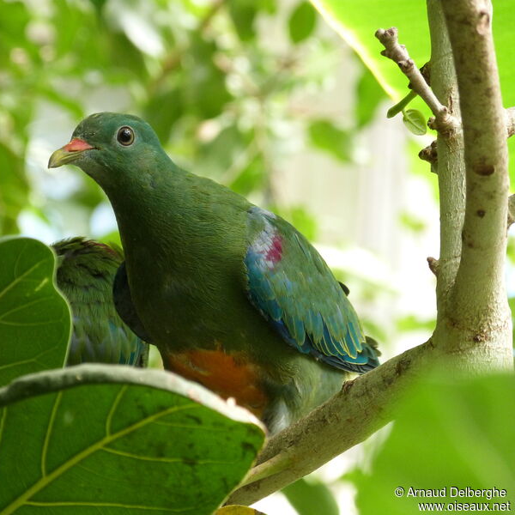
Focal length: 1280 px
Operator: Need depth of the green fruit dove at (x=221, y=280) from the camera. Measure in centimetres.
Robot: Roughly 67.8 cm.
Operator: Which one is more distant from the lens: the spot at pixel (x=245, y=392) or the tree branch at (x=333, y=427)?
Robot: Looks like the spot at pixel (x=245, y=392).
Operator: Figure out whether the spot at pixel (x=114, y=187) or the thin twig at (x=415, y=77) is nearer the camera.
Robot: The thin twig at (x=415, y=77), it seems.
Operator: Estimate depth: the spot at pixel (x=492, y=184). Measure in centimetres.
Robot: Around 45.1 cm.
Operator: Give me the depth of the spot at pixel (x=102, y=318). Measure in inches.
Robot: It's about 30.1 in away.
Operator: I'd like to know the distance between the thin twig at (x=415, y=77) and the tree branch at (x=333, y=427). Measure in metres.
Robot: That's roughly 0.145 m.
